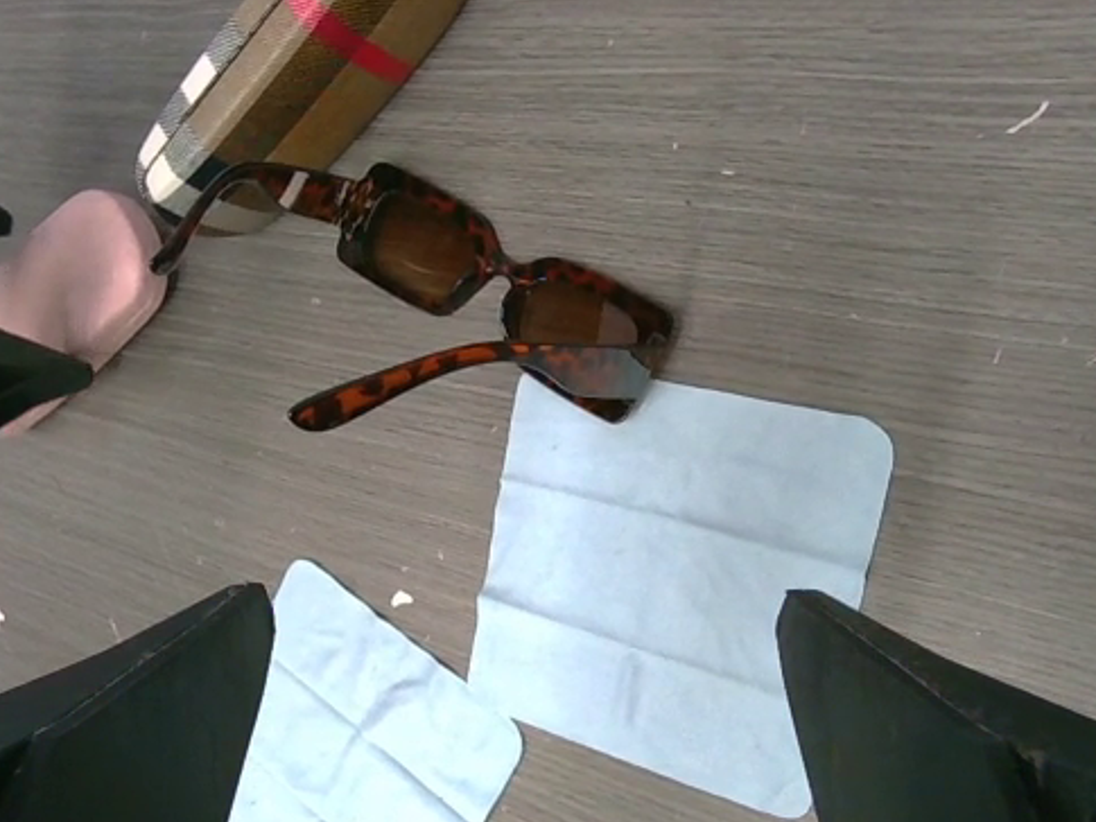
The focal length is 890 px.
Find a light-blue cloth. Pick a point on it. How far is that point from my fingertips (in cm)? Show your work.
Where the fingertips would meet: at (521, 604), depth ≈ 14.9 cm
Light-blue cloth: at (654, 534), depth ≈ 31.4 cm
Forward = object depth - fingertip depth = 31.4 - 14.9 = 16.5 cm
Right of the fingertips ≈ 4.4 cm
Down from the fingertips ≈ -0.5 cm
Straight-line distance = √(forward² + right² + down²) = √(16.5² + 4.4² + (-0.5)²) = 17.1 cm
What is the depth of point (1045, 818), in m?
0.073
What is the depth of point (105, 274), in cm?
39.2
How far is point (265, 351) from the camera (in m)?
0.393
